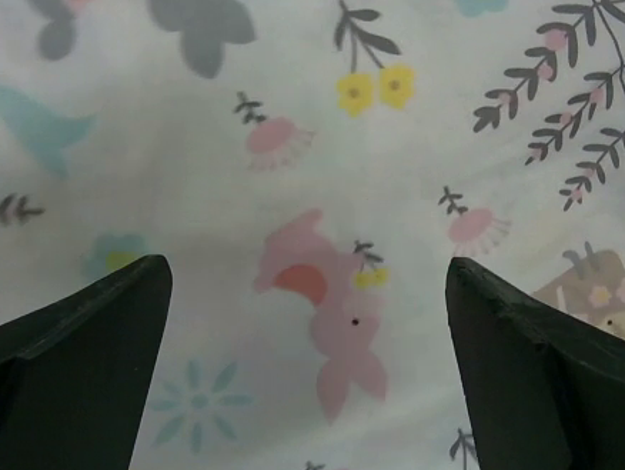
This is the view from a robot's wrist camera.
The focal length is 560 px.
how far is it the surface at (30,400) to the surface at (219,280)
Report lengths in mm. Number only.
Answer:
118
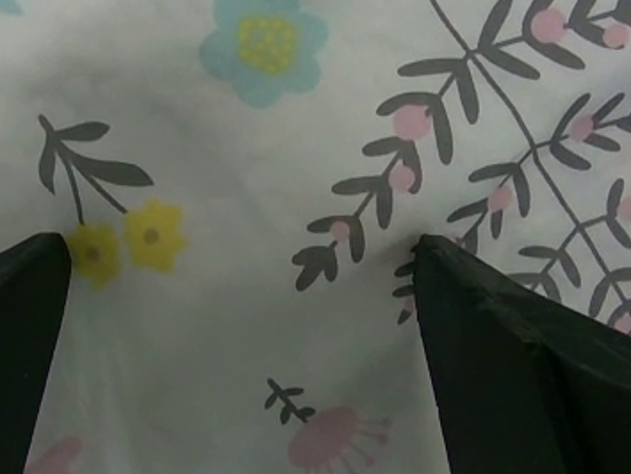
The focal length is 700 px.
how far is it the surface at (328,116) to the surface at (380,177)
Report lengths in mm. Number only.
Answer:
17
